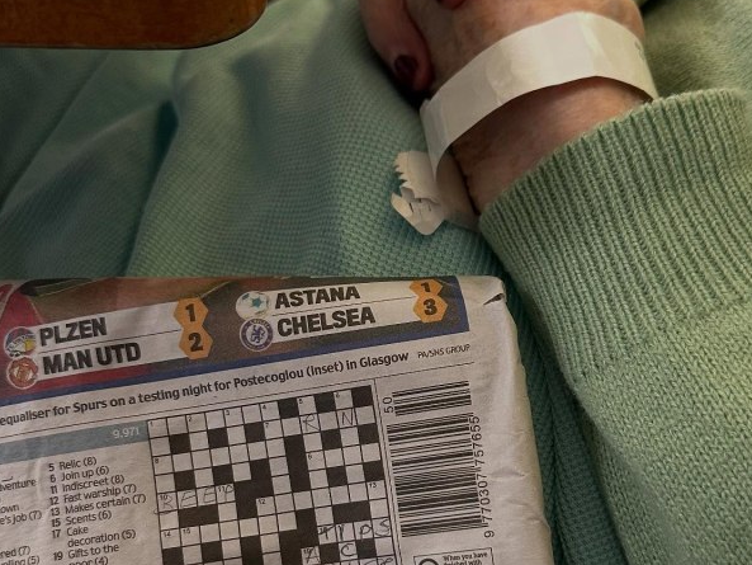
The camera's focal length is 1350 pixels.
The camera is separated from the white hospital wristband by 36 centimetres.
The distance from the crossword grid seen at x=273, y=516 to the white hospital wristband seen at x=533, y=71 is 14 centimetres.
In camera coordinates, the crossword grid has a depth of 34 centimetres.
